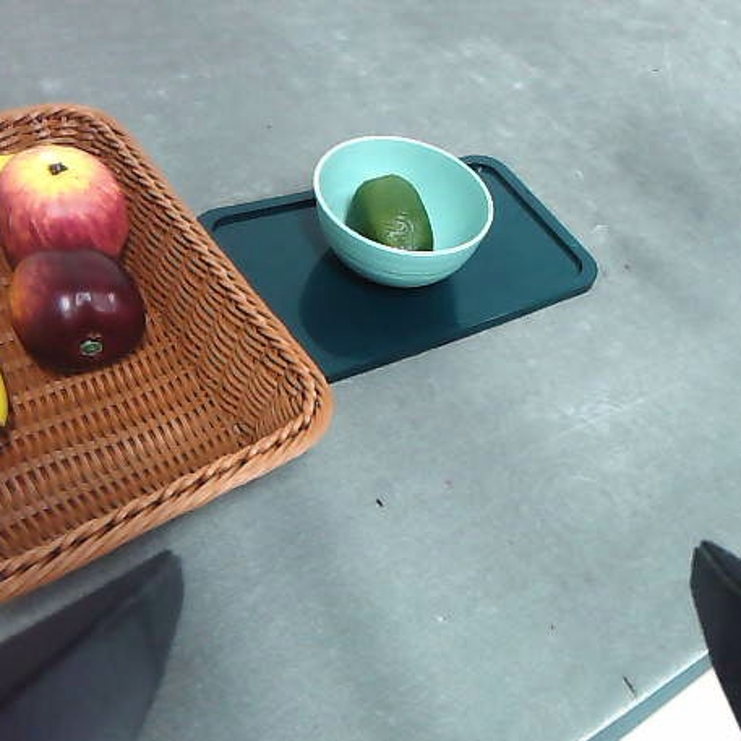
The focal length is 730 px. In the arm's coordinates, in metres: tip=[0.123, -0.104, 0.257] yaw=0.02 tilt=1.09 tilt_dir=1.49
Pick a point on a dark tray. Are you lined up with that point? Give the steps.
Dark tray: pixel (469, 300)
Going straight down, the gripper lands: below the picture
Gap right in the picture ≈ 0.063 m
Gap up in the picture ≈ 0.326 m
Picture right, in the arm's axes = (cos(yaw), sin(yaw)) = (cos(0.02), sin(0.02)) = (1.000, 0.020)
Picture up, in the arm's axes = (-sin(yaw), cos(yaw)) = (-0.020, 1.000)
Move = gap right · picture right + gap up · picture up = 0.063 · (1.000, 0.020) + 0.326 · (-0.020, 1.000) = (0.056, 0.327) m
New position = tip + move = (0.123, -0.104) + (0.056, 0.327) = (0.179, 0.223) m
Length of the move = √(0.056² + 0.327²) = 0.332 m
Lined up (within 0.02 m)? 0.332 ≥ 0.02, so no
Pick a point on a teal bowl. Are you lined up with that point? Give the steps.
Teal bowl: pixel (399, 271)
Going straight down, the gripper lands: below the picture
Gap right in the picture ≈ 0.009 m
Gap up in the picture ≈ 0.304 m
Picture right, in the arm's axes = (cos(yaw), sin(yaw)) = (cos(0.02), sin(0.02)) = (1.000, 0.020)
Picture up, in the arm's axes = (-sin(yaw), cos(yaw)) = (-0.020, 1.000)
Move = gap right · picture right + gap up · picture up = 0.009 · (1.000, 0.020) + 0.304 · (-0.020, 1.000) = (0.003, 0.304) m
New position = tip + move = (0.123, -0.104) + (0.003, 0.304) = (0.126, 0.200) m
Length of the move = √(0.003² + 0.304²) = 0.304 m
Lined up (within 0.02 m)? 0.304 ≥ 0.02, so no
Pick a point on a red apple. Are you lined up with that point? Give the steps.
Red apple: pixel (60, 201)
Going straight down, the gripper lands: below the picture
Gap right in the picture ≈ -0.176 m
Gap up in the picture ≈ 0.274 m
Picture right, in the arm's axes = (cos(yaw), sin(yaw)) = (cos(0.02), sin(0.02)) = (1.000, 0.020)
Picture up, in the arm's axes = (-sin(yaw), cos(yaw)) = (-0.020, 1.000)
Move = gap right · picture right + gap up · picture up = -0.176 · (1.000, 0.020) + 0.274 · (-0.020, 1.000) = (-0.181, 0.270) m
New position = tip + move = (0.123, -0.104) + (-0.181, 0.270) = (-0.058, 0.166) m
Length of the move = √((-0.181)² + 0.270²) = 0.325 m
Lined up (within 0.02 m)? 0.325 ≥ 0.02, so no
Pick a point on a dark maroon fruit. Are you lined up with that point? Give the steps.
Dark maroon fruit: pixel (73, 307)
Going straight down, the gripper lands: below the picture
Gap right in the picture ≈ -0.154 m
Gap up in the picture ≈ 0.213 m
Picture right, in the arm's axes = (cos(yaw), sin(yaw)) = (cos(0.02), sin(0.02)) = (1.000, 0.020)
Picture up, in the arm's axes = (-sin(yaw), cos(yaw)) = (-0.020, 1.000)
Move = gap right · picture right + gap up · picture up = -0.154 · (1.000, 0.020) + 0.213 · (-0.020, 1.000) = (-0.158, 0.210) m
New position = tip + move = (0.123, -0.104) + (-0.158, 0.210) = (-0.035, 0.106) m
Length of the move = √((-0.158)² + 0.210²) = 0.263 m
Lined up (within 0.02 m)? 0.263 ≥ 0.02, so no
